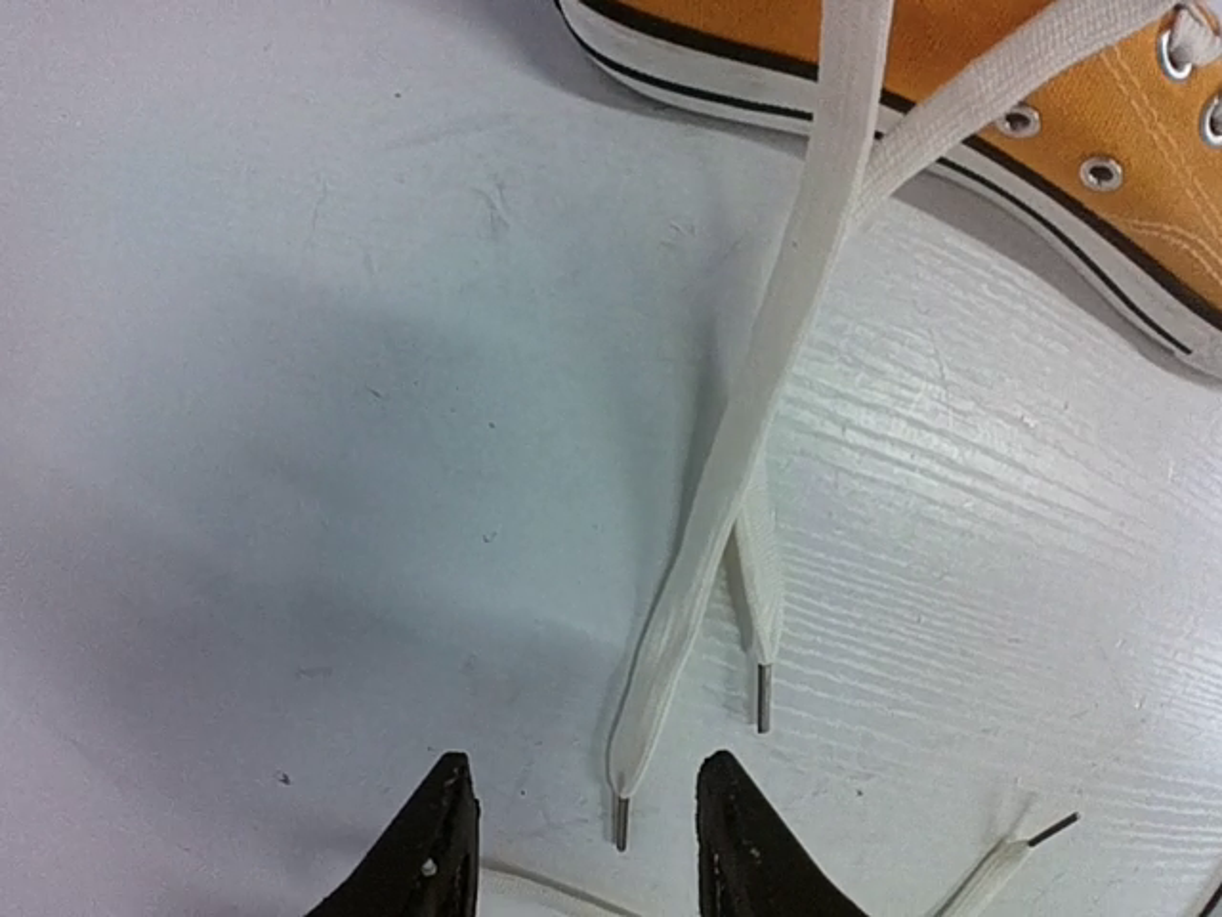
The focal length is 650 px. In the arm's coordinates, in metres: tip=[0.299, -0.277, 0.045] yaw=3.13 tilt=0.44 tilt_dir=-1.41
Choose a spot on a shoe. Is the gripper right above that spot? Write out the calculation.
Shoe: pixel (1075, 109)
Spot straight below the gripper: (613, 675)
Offset right in the image ~ 0.082 m
Offset up in the image ~ 0.108 m
Image right, in the arm's axes = (cos(yaw), sin(yaw)) = (cos(3.13), sin(3.13)) = (-1.000, 0.012)
Image up, in the arm's axes = (-sin(yaw), cos(yaw)) = (-0.012, -1.000)
Move = offset right * image right + offset up * image up = 0.082 * (-1.000, 0.012) + 0.108 * (-0.012, -1.000) = (-0.083, -0.107) m
New position = tip + move = (0.299, -0.277) + (-0.083, -0.107) = (0.216, -0.384) m
Distance to move = sqrt((-0.083)**2 + (-0.107)**2) = 0.135 m
Lined up (within 0.02 m)? 0.135 >= 0.02, so no
